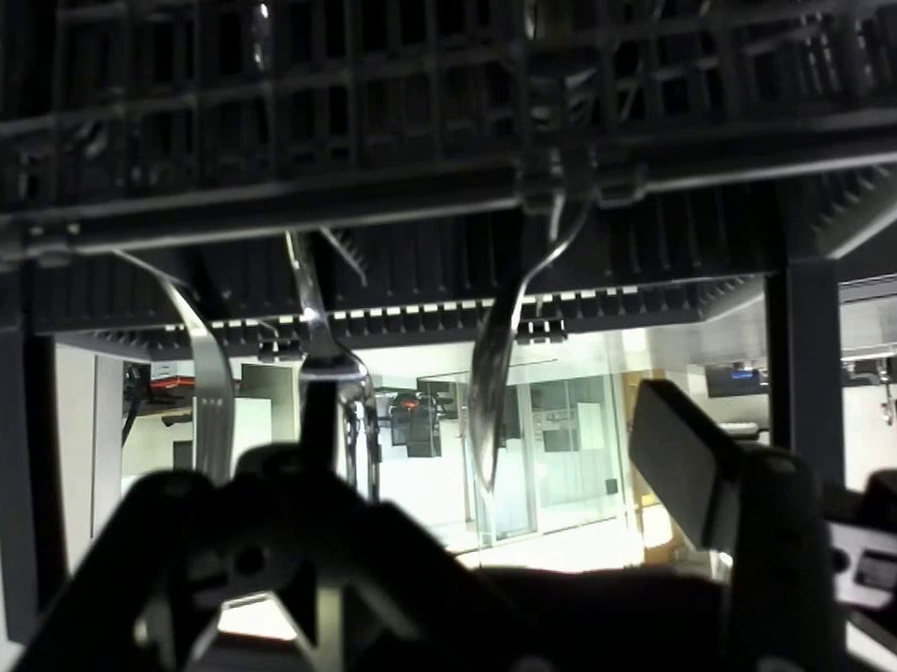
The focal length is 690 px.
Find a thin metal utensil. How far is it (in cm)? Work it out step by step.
Location: (334, 367)
Opposite edges: (300, 381), (356, 357)
Size in the image = √((356 - 300)² + (381 - 357)²) = 61 px
True size ≈ 1.8 cm
Depth = focal length · true size / size in the image = 690 · 1.8 / 61 = 20.4 cm
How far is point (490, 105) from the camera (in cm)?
12.0
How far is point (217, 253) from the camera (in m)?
0.200
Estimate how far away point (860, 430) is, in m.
2.637
